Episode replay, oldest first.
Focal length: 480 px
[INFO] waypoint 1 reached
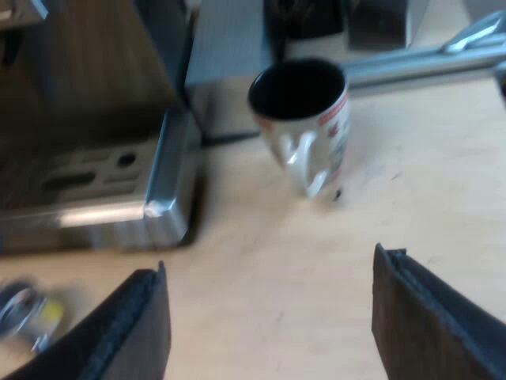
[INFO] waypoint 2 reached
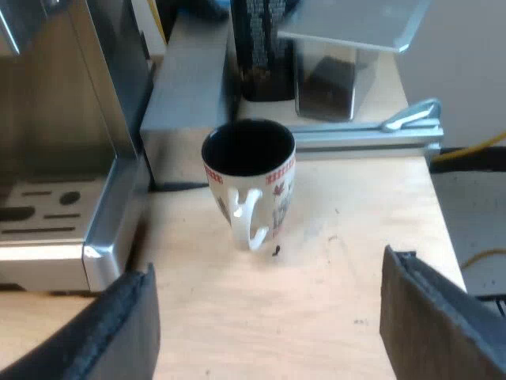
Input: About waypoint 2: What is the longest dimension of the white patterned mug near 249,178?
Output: 120 mm
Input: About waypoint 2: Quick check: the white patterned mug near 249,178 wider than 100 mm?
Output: nope
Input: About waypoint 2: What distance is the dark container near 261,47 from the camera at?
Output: 590 mm
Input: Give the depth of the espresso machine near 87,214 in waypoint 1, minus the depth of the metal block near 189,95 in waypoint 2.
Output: -103 mm
